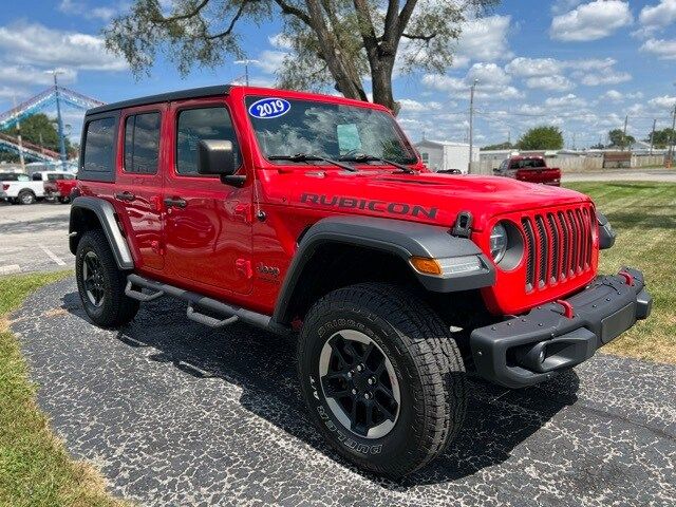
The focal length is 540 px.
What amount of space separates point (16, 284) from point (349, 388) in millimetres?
5749

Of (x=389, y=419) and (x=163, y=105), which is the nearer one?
(x=389, y=419)

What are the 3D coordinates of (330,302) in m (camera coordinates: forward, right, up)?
(2.68, -0.04, -0.24)

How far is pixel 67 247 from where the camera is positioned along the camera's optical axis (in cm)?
1060

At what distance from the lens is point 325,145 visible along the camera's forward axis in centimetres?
357

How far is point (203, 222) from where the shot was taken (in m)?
3.57

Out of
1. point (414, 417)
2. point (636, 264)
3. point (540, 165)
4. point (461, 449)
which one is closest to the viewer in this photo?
point (414, 417)

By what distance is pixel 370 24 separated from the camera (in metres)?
11.3

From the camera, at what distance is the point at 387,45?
11625mm

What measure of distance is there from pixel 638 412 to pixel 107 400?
10.7 ft

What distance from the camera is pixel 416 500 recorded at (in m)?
2.46

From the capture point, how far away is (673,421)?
3.11m

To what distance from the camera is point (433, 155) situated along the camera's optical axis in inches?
2259

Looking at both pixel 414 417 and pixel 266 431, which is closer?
pixel 414 417

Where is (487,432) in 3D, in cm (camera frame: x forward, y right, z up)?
(304, 83, -100)

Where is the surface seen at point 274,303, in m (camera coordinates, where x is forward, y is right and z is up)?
(3.21, -0.38, -0.30)

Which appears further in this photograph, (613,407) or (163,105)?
(163,105)

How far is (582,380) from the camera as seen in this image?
3.69 m

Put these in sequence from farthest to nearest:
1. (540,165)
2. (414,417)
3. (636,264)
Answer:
1. (540,165)
2. (636,264)
3. (414,417)

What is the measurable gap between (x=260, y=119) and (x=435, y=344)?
1.82 m

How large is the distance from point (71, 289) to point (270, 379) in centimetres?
387

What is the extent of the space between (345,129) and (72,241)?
316cm

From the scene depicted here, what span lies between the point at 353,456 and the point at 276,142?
1874 millimetres
